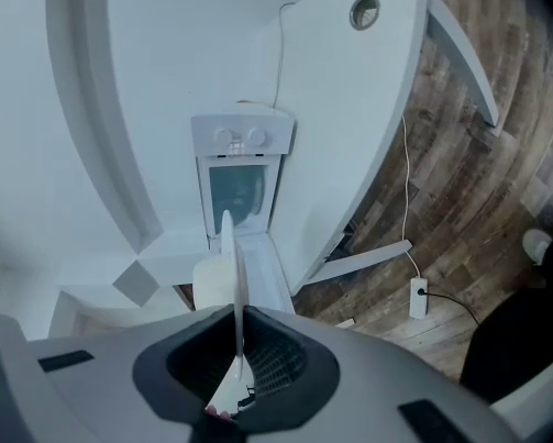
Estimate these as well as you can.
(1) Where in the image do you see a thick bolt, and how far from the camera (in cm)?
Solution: Not in the image
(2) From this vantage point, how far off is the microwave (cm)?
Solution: 48 centimeters
